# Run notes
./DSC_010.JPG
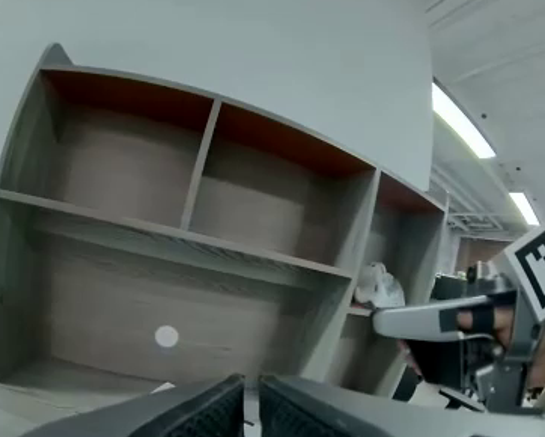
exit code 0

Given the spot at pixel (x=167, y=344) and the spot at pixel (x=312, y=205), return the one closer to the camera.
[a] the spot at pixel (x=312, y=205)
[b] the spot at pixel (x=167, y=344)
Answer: [b] the spot at pixel (x=167, y=344)
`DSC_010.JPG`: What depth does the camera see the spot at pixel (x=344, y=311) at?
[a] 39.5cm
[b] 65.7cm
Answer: [a] 39.5cm
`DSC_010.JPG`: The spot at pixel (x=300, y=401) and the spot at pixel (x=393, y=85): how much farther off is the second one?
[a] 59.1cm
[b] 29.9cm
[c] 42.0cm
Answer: [a] 59.1cm
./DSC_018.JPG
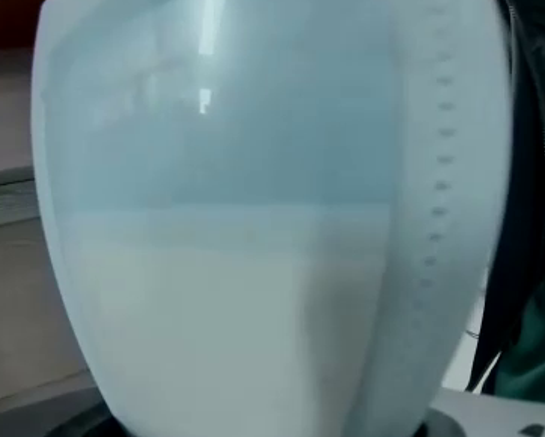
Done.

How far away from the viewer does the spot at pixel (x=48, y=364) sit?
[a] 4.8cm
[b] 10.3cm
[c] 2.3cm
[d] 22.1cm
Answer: [d] 22.1cm
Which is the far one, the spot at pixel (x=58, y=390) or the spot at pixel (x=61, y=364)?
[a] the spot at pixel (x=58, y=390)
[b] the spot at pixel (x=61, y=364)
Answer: [b] the spot at pixel (x=61, y=364)
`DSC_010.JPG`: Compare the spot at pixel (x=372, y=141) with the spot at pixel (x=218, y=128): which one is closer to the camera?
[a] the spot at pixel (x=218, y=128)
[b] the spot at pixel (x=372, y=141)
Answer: [a] the spot at pixel (x=218, y=128)
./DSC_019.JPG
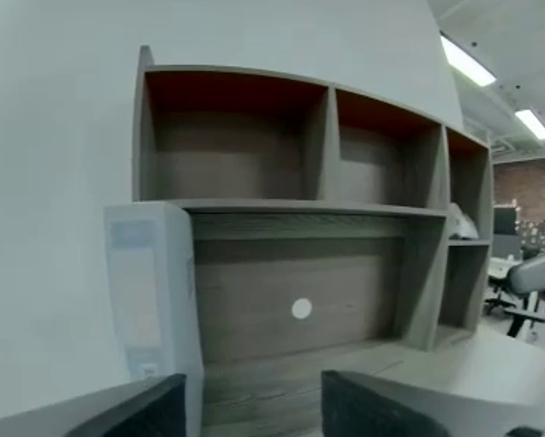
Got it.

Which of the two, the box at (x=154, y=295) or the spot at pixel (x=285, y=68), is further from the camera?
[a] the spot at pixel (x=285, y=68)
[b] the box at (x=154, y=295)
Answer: [a] the spot at pixel (x=285, y=68)
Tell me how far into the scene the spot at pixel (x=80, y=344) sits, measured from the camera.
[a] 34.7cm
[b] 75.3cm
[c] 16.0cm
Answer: [a] 34.7cm
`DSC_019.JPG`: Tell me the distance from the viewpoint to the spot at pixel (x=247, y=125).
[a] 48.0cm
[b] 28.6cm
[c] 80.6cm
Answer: [a] 48.0cm
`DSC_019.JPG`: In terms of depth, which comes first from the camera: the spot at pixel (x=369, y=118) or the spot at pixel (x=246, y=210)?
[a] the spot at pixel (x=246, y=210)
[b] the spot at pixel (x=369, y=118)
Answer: [a] the spot at pixel (x=246, y=210)
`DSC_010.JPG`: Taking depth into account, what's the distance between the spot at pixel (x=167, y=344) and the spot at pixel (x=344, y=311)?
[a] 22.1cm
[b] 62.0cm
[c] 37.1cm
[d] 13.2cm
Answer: [c] 37.1cm
